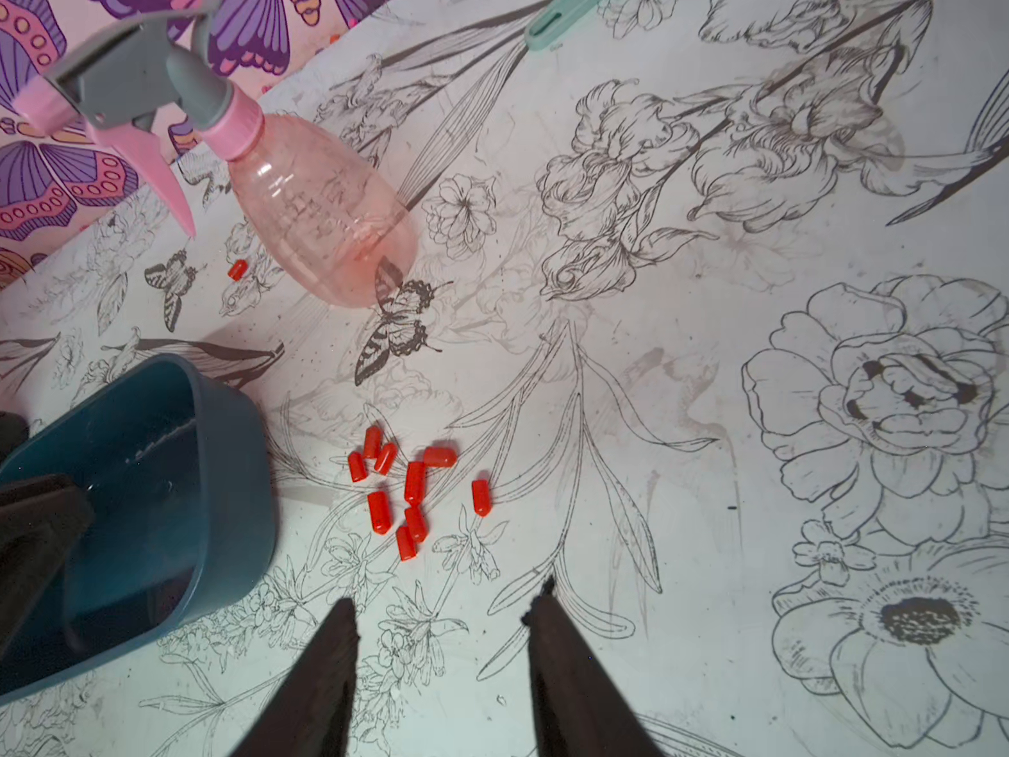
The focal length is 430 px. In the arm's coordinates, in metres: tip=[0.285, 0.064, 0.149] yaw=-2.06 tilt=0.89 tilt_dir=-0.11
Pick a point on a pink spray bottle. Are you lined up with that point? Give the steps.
Pink spray bottle: pixel (324, 209)
Going straight down, the gripper lands at: (562, 578)
Gap right in the picture ≈ -0.100 m
Gap up in the picture ≈ 0.177 m
Picture right, in the arm's axes = (cos(yaw), sin(yaw)) = (cos(-2.06), sin(-2.06)) = (-0.470, -0.883)
Picture up, in the arm's axes = (-sin(yaw), cos(yaw)) = (0.883, -0.470)
Move = gap right · picture right + gap up · picture up = -0.100 · (-0.470, -0.883) + 0.177 · (0.883, -0.470) = (0.203, 0.005) m
Target = tip + move = (0.285, 0.064) + (0.203, 0.005) = (0.488, 0.069) m
Distance to move = √(0.203² + 0.005²) = 0.203 m
Lined up (within 0.02 m)? 0.203 ≥ 0.02, so no
